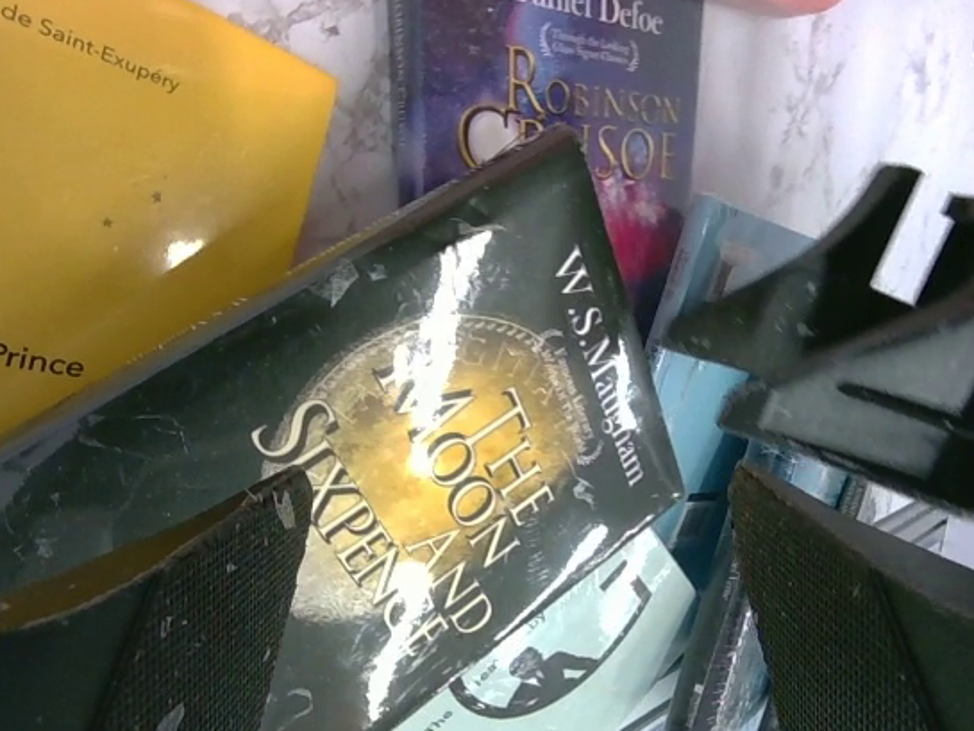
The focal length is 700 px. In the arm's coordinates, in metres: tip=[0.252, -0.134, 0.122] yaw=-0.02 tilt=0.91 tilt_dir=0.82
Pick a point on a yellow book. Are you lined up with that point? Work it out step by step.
Yellow book: pixel (133, 140)
Spot straight below the gripper: (373, 410)
Error right in the picture ≈ -0.042 m
Error up in the picture ≈ 0.072 m
Picture right, in the arm's axes = (cos(yaw), sin(yaw)) = (cos(-0.02), sin(-0.02)) = (1.000, -0.020)
Picture up, in the arm's axes = (-sin(yaw), cos(yaw)) = (0.020, 1.000)
Move = error right × picture right + error up × picture up = -0.042 × (1.000, -0.020) + 0.072 × (0.020, 1.000) = (-0.041, 0.073) m
Target = tip + move = (0.252, -0.134) + (-0.041, 0.073) = (0.211, -0.061) m
Distance to move = √((-0.041)² + 0.073²) = 0.084 m
Lined up (within 0.02 m)? 0.084 ≥ 0.02, so no
